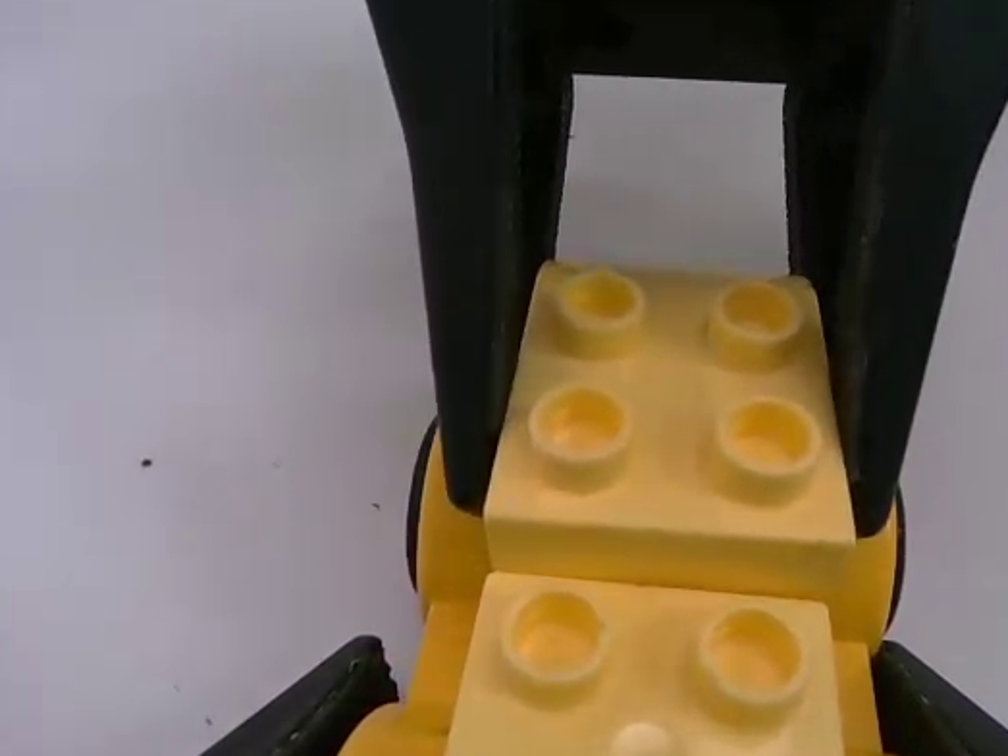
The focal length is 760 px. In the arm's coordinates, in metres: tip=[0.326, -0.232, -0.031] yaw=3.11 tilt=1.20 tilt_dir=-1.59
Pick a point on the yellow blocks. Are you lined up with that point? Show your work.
Yellow blocks: pixel (675, 483)
Going straight down, the gripper lands at: (617, 683)
Error right in the image ≈ 0.006 m
Error up in the image ≈ 0.003 m
Image right, in the arm's axes = (cos(yaw), sin(yaw)) = (cos(3.11), sin(3.11)) = (-1.000, 0.032)
Image up, in the arm's axes = (-sin(yaw), cos(yaw)) = (-0.032, -1.000)
Move = error right · image right + error up · image up = 0.006 · (-1.000, 0.032) + 0.003 · (-0.032, -1.000) = (-0.006, -0.003) m
Target = tip + move = (0.326, -0.232) + (-0.006, -0.003) = (0.320, -0.235) m
Distance to move = √((-0.006)² + (-0.003)²) = 0.007 m
Lined up (within 0.02 m)? 0.007 < 0.02, so yes
